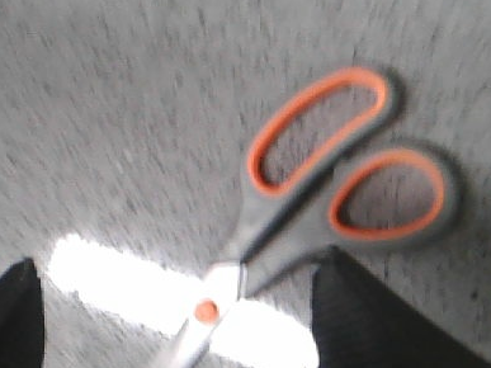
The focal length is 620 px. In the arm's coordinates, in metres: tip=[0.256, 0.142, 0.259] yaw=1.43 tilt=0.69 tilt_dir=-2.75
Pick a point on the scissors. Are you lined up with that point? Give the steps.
Scissors: at (293, 221)
Where the gripper would land if it went straight down: (323, 284)
Offset right in the picture ≈ -0.008 m
Offset up in the picture ≈ 0.024 m
Picture right, in the arm's axes = (cos(yaw), sin(yaw)) = (cos(1.43), sin(1.43)) = (0.140, 0.990)
Picture up, in the arm's axes = (-sin(yaw), cos(yaw)) = (-0.990, 0.140)
Move = offset right × picture right + offset up × picture up = -0.008 × (0.140, 0.990) + 0.024 × (-0.990, 0.140) = (-0.025, -0.005) m
Target = tip + move = (0.256, 0.142) + (-0.025, -0.005) = (0.231, 0.137) m
Distance to move = √((-0.025)² + (-0.005)²) = 0.025 m
Lined up (within 0.02 m)? 0.025 ≥ 0.02, so no
